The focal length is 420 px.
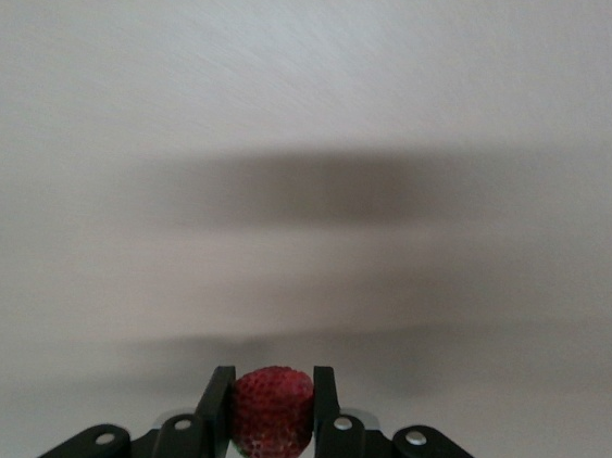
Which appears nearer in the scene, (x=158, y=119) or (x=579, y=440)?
(x=158, y=119)

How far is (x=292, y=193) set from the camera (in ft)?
0.53

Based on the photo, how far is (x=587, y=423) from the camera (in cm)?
18.3

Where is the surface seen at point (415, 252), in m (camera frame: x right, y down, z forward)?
(0.043, 0.009, 0.166)

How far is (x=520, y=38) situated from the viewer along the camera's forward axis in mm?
145

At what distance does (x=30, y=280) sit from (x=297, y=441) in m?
0.13

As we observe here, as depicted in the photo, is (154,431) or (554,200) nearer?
(154,431)

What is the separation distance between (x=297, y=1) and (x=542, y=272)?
0.14m

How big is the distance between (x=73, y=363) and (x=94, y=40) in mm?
136

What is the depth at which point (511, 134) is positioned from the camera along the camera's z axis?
0.15 meters

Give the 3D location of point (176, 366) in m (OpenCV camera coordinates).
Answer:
(-0.057, 0.061, 0.184)

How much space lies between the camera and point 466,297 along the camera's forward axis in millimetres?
170

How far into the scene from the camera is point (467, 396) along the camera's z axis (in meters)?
0.18

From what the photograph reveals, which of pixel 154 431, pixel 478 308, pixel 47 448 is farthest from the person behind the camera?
pixel 47 448

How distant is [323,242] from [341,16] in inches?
3.21

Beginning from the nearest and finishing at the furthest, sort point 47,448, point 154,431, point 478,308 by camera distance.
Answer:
point 154,431
point 478,308
point 47,448

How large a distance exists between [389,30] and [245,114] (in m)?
0.06

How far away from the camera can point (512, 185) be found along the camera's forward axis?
0.518 ft

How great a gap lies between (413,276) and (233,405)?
0.274ft

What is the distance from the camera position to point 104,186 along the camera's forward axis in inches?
6.45

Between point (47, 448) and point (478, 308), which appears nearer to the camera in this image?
point (478, 308)

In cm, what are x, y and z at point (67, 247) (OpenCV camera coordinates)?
(-9.8, 0.8, 17.1)

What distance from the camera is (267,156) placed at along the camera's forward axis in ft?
0.52
